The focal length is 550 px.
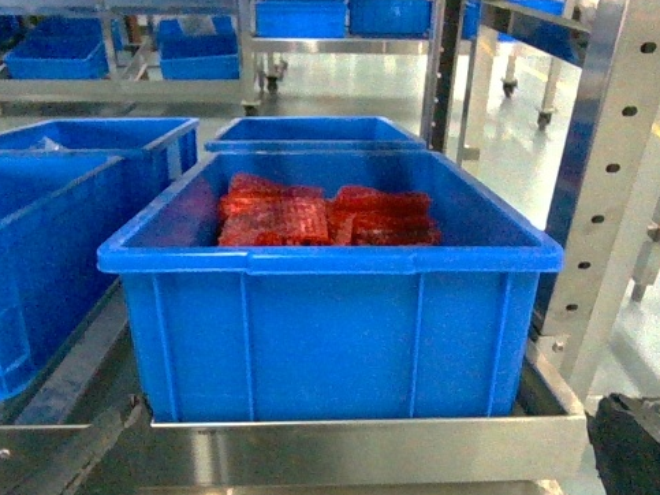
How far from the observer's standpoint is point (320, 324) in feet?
1.414

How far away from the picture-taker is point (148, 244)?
47.7 centimetres

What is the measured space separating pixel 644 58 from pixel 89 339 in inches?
22.89

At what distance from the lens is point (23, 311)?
521 mm

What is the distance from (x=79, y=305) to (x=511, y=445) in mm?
504

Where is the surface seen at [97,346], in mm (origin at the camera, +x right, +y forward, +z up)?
(-244, 564, -104)

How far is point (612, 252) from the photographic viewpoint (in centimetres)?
57.7

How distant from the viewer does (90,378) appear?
1.674 ft

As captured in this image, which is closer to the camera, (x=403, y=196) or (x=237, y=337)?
(x=237, y=337)

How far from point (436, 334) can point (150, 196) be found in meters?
0.619

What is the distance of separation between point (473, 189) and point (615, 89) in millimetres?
180

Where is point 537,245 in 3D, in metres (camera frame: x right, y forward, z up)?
(0.162, 0.433, 0.001)

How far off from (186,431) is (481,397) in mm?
252

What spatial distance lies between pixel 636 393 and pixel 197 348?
0.923 meters

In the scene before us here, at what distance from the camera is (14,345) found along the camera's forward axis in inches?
20.03

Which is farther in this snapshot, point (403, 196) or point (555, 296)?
point (403, 196)

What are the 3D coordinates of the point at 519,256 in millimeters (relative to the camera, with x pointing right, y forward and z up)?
(141, 412, -7)

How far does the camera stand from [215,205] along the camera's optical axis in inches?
30.24

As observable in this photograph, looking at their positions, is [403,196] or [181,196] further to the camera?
[403,196]

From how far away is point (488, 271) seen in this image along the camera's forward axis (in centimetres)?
42.0

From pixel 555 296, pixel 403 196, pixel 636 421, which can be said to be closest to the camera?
pixel 636 421

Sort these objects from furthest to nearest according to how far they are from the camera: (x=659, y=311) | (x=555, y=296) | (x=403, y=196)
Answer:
(x=659, y=311)
(x=403, y=196)
(x=555, y=296)

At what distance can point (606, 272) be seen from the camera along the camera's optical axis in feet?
1.926
